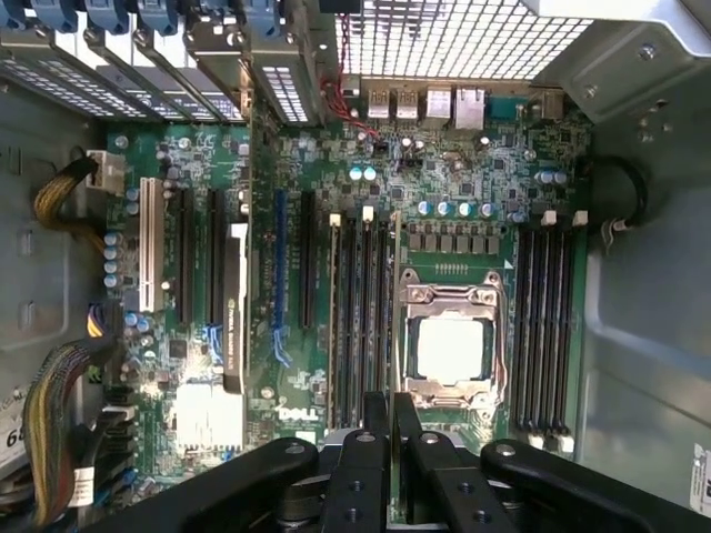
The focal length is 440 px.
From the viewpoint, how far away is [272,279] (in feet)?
0.889

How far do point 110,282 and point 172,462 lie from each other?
0.425ft

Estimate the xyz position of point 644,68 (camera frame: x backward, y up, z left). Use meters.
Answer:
(-0.179, 0.084, -0.120)

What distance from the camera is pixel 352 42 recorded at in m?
0.208

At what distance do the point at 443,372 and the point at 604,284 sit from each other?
0.117 m

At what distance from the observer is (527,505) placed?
0.095 m

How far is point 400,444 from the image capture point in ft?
0.379

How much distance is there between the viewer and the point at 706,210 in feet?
0.631

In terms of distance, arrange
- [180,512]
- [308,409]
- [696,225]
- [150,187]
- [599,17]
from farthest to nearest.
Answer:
[308,409] → [150,187] → [696,225] → [599,17] → [180,512]

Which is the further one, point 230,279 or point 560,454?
point 560,454

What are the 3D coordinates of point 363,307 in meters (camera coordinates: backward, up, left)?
(-0.291, -0.024, -0.006)

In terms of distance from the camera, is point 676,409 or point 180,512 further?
point 676,409

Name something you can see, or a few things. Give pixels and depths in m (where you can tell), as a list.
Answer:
- ram (394, 294)
- CPU socket (451, 348): 0.288 m

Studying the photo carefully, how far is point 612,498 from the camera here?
81 mm

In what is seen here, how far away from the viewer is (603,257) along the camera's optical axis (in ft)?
0.913

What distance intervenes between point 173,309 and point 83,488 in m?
0.113

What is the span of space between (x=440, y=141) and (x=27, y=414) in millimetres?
277

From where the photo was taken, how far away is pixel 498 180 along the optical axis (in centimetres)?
29.0
